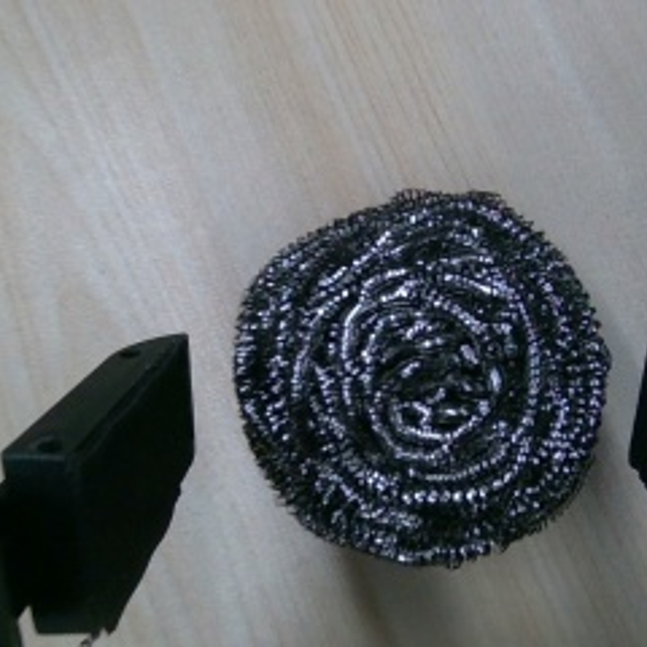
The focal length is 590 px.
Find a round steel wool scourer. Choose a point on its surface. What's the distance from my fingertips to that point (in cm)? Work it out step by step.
Where the fingertips would meet: pixel (401, 357), depth ≈ 11.2 cm
Round steel wool scourer: pixel (421, 362), depth ≈ 8.2 cm
Ahead = object depth - fingertip depth = 8.2 - 11.2 = -3.0 cm
Right of the fingertips ≈ 0.1 cm
Down from the fingertips ≈ -0.1 cm
Straight-line distance = √(ahead² + right² + down²) = √((-3.0)² + 0.1² + (-0.1)²) = 3.0 cm
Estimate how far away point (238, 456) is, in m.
0.125
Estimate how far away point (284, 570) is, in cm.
12.3
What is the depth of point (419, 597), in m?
0.120
